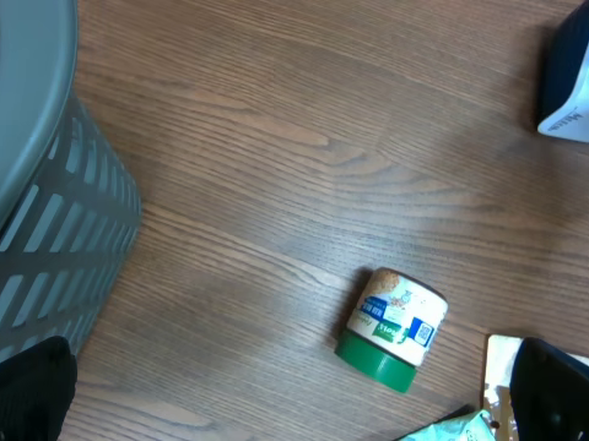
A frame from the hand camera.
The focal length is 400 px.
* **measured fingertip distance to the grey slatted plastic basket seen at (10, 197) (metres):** 0.076
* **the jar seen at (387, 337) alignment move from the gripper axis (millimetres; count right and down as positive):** +87, +143
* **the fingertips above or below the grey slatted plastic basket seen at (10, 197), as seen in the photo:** below
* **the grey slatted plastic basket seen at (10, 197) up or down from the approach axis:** up
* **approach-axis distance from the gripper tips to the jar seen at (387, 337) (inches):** 6.5
